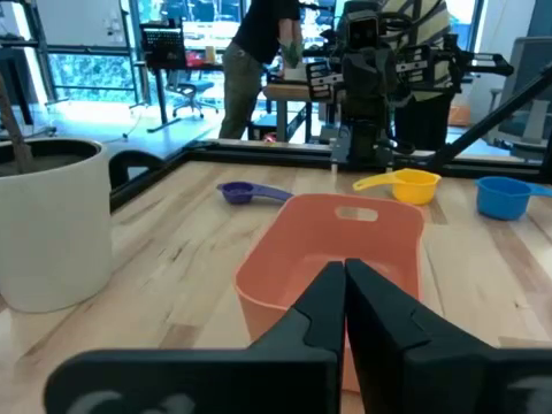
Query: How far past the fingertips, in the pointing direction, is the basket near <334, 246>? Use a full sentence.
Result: In the pointing direction, the distance still to close between the jaws and the basket near <334, 246> is 30.7 cm.
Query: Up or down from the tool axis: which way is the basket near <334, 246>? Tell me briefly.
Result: You'd move down.
